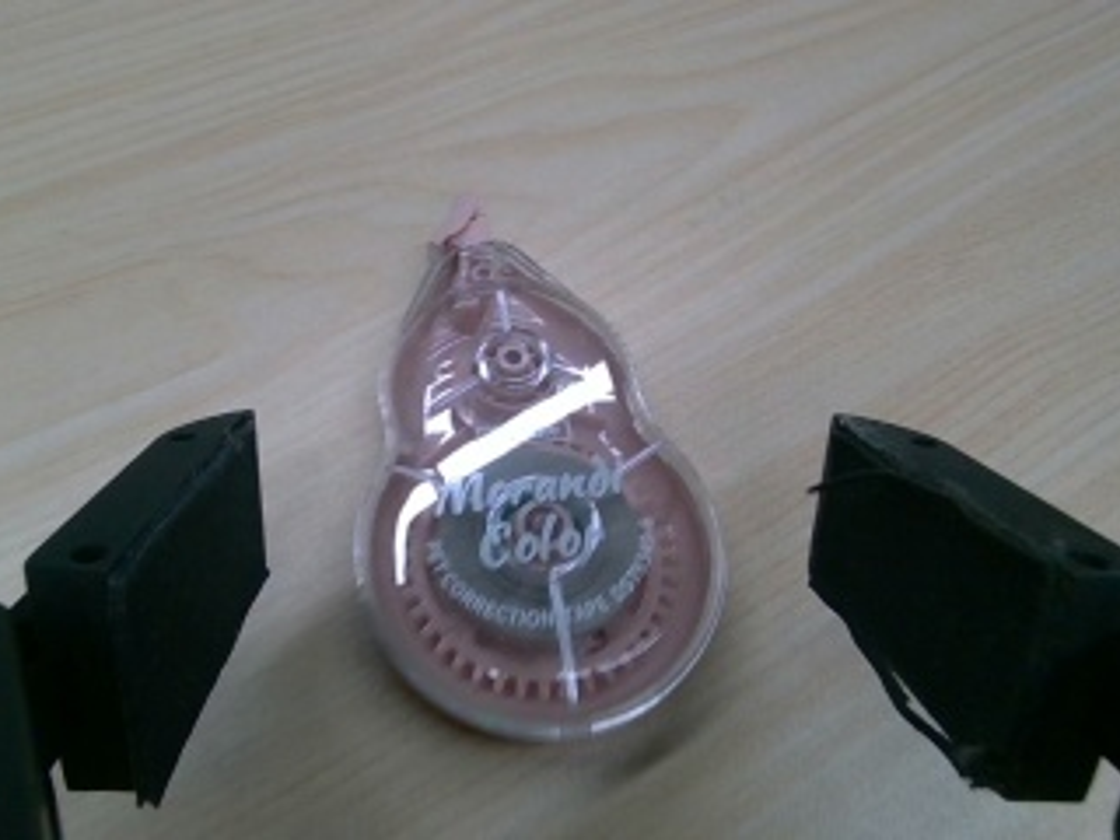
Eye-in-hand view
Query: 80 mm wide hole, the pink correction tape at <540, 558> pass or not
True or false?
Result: True
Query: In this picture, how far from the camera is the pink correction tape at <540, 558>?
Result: 103 mm
